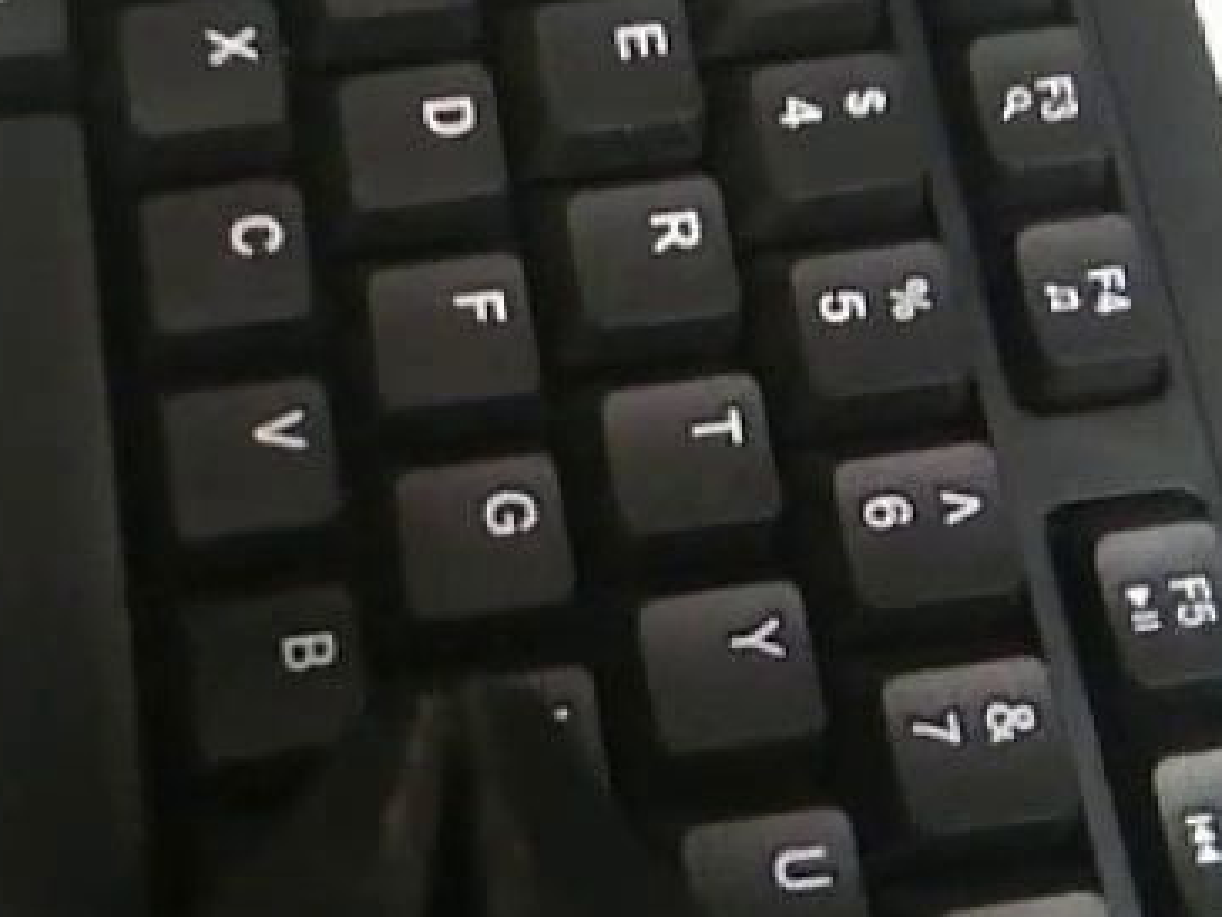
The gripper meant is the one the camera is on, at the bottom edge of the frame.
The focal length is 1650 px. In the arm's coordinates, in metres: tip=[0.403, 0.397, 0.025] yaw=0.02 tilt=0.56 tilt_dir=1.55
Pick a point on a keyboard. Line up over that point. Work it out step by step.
Keyboard: at (579, 196)
Going straight down, the gripper lands at: (438, 882)
Offset right in the image ≈ 0.012 m
Offset up in the image ≈ 0.061 m
Image right, in the arm's axes = (cos(yaw), sin(yaw)) = (cos(0.02), sin(0.02)) = (1.000, 0.020)
Image up, in the arm's axes = (-sin(yaw), cos(yaw)) = (-0.020, 1.000)
Move = offset right × image right + offset up × image up = 0.012 × (1.000, 0.020) + 0.061 × (-0.020, 1.000) = (0.011, 0.061) m
Goal = tip + move = (0.403, 0.397) + (0.011, 0.061) = (0.414, 0.458) m
Length of the move = √(0.011² + 0.061²) = 0.062 m
Lined up already (within 0.02 m)? 0.062 ≥ 0.02, so no
